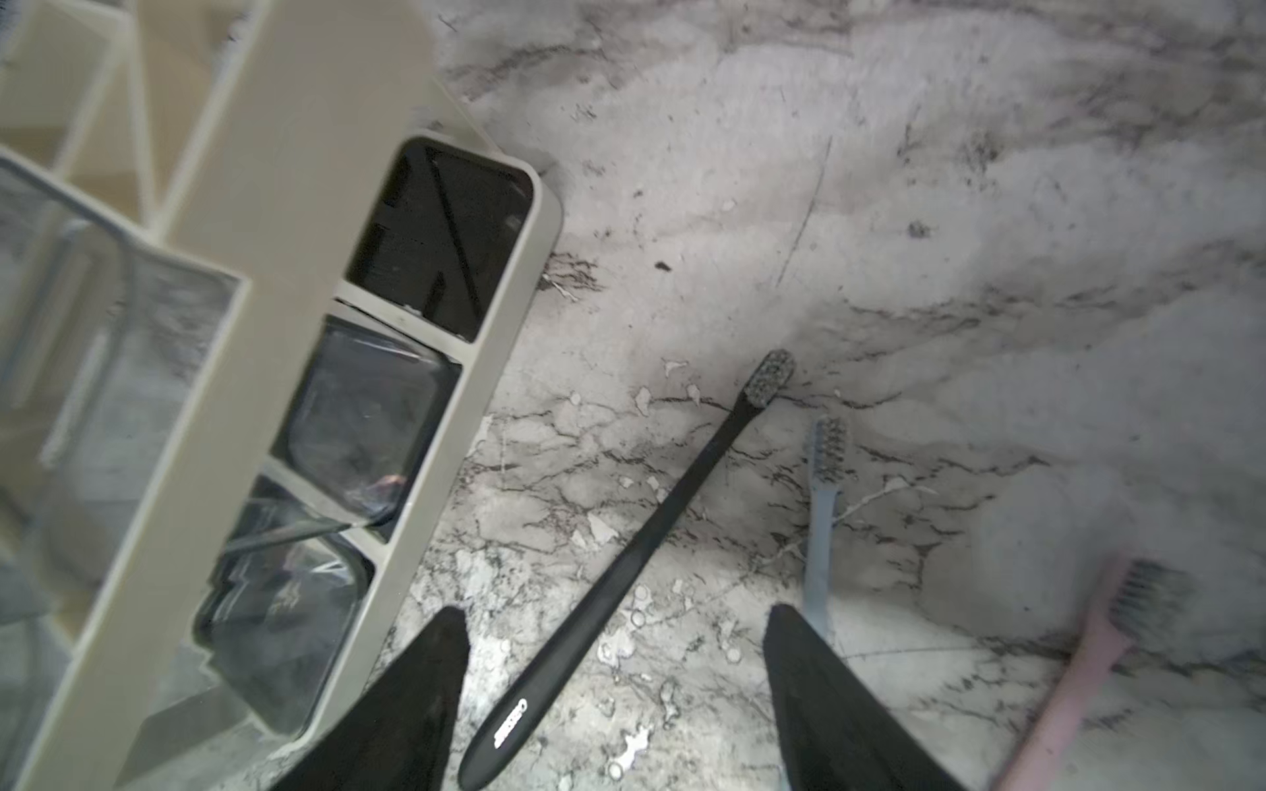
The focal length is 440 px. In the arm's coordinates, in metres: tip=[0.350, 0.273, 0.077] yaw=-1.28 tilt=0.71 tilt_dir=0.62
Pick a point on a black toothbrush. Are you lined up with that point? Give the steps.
Black toothbrush: at (637, 548)
Going straight down, the gripper lands at: (668, 574)
Error right in the picture: about -0.011 m
Error up in the picture: about 0.009 m
Picture right, in the arm's axes = (cos(yaw), sin(yaw)) = (cos(-1.28), sin(-1.28)) = (0.287, -0.958)
Picture up, in the arm's axes = (-sin(yaw), cos(yaw)) = (0.958, 0.287)
Move = error right * picture right + error up * picture up = -0.011 * (0.287, -0.958) + 0.009 * (0.958, 0.287) = (0.005, 0.013) m
Goal = tip + move = (0.350, 0.273) + (0.005, 0.013) = (0.355, 0.286) m
Length of the move = sqrt(0.005^2 + 0.013^2) = 0.014 m
Lined up (within 0.02 m)? 0.014 < 0.02, so yes
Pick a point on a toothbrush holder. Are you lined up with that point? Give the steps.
Toothbrush holder: at (308, 136)
Going straight down, the gripper lands at: (668, 574)
Error right in the picture: about -0.060 m
Error up in the picture: about 0.098 m
Picture right, in the arm's axes = (cos(yaw), sin(yaw)) = (cos(-1.28), sin(-1.28)) = (0.287, -0.958)
Picture up, in the arm's axes = (-sin(yaw), cos(yaw)) = (0.958, 0.287)
Move = error right * picture right + error up * picture up = -0.060 * (0.287, -0.958) + 0.098 * (0.958, 0.287) = (0.077, 0.086) m
Goal = tip + move = (0.350, 0.273) + (0.077, 0.086) = (0.427, 0.359) m
Length of the move = sqrt(0.077^2 + 0.086^2) = 0.115 m
Lined up (within 0.02 m)? 0.115 >= 0.02, so no
